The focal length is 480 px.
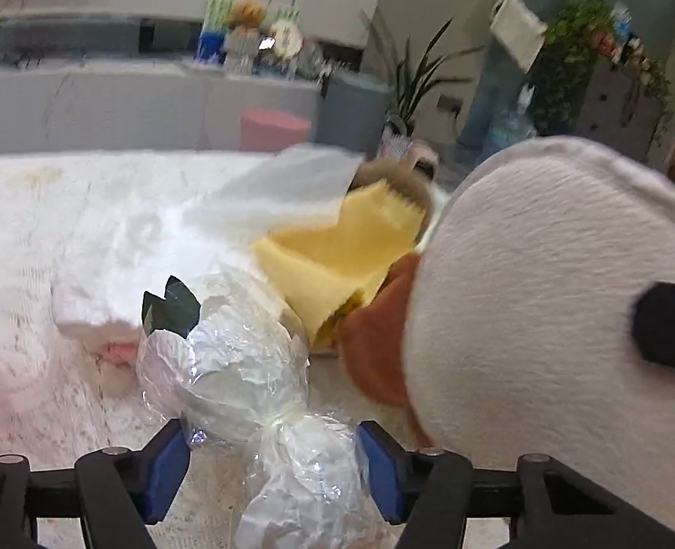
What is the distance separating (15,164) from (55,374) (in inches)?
12.93

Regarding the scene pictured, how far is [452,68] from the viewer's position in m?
2.322

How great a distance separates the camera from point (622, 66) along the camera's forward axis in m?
2.493

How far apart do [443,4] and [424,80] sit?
485mm

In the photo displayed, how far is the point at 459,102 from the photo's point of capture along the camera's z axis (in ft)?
8.193

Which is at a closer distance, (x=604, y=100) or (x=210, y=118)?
(x=210, y=118)

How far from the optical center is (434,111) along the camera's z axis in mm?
2453

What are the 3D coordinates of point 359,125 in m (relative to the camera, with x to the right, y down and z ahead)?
(0.089, -0.546, 1.717)

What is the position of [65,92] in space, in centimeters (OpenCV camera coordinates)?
(-87.8, -63.3, 133.8)

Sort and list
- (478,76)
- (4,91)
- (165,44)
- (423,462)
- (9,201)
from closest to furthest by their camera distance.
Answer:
1. (423,462)
2. (9,201)
3. (4,91)
4. (165,44)
5. (478,76)

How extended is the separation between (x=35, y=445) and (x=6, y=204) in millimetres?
270

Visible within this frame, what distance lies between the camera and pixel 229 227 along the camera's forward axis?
0.895 ft

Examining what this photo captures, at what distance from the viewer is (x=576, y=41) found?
2.307 m

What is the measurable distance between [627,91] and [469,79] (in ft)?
4.119

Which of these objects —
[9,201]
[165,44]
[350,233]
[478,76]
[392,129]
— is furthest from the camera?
[478,76]

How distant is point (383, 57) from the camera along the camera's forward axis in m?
2.048

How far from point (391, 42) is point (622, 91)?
1.677 m

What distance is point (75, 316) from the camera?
214 mm

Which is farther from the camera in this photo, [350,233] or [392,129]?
[392,129]

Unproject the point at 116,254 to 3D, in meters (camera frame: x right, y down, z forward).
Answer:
(-0.118, -0.012, 0.240)

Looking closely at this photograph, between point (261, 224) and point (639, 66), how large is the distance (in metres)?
3.564

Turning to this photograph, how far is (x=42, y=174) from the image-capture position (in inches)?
16.60
